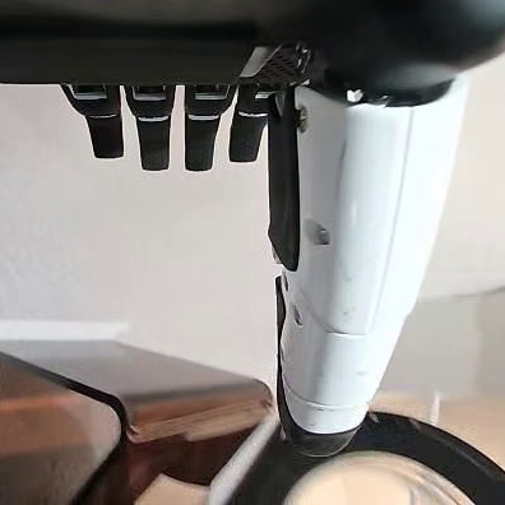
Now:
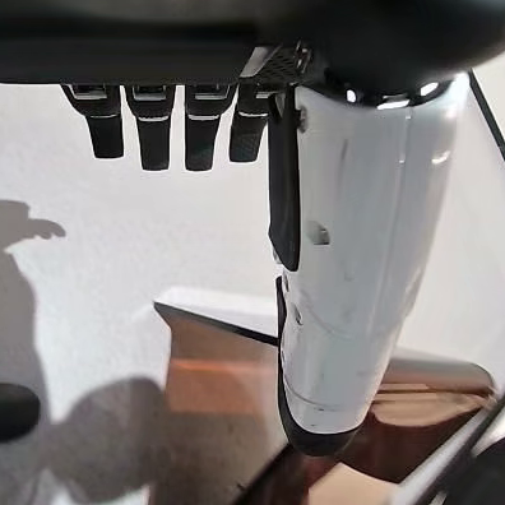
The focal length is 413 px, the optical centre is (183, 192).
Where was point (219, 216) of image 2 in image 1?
[55, 241]
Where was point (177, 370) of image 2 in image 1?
out of view
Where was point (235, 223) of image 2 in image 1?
[72, 248]
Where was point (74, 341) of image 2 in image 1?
out of view
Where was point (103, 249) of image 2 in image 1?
out of view
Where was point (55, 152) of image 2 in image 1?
out of view
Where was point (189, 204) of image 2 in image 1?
[21, 230]
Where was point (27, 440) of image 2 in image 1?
out of view
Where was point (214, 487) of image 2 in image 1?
out of view
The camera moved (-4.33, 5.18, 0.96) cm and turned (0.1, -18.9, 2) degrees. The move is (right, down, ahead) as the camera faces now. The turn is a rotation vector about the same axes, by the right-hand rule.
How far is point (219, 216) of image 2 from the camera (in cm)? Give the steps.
Match in image 1: (55, 241)
Lens distortion: small
Without the rotation = (55, 241) rotated by (-0.1, 18.9, -2) degrees = (197, 241)
Parallax in y = 241 − 216 = 25 px
Pixels from centre = 241 − 192 = 49 px
Depth = (focal length × move down − pixels from centre × move ahead) / parallax = (413 × 5.18 − 49 × 0.96) / 25 = (2139.34 − 47.04) / 25 = 2092.3 / 25 = 83.7 cm
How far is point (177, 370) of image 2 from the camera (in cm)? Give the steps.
Match in image 1: out of view, so can't triangulate
Depth by eye ≈ 67.6 cm
